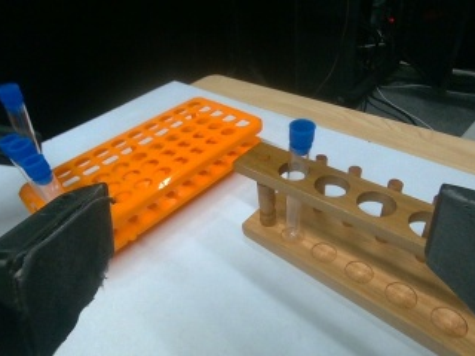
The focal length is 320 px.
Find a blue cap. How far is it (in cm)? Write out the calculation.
Position in the image: (302, 126)
Edges: (302, 119), (302, 155)
Apparent size = 155 - 119 = 36 px
Physical size: about 2.2 cm
Distance from the camera = focal length * physical size / apparent size = 320 * 2.2 / 36 = 19.6 cm
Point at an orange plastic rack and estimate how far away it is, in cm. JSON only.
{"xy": [165, 159], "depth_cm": 33.0}
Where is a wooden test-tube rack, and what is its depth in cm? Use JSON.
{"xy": [356, 248], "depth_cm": 25.5}
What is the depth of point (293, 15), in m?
1.35
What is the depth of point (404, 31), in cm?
183.1
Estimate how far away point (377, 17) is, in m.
1.75
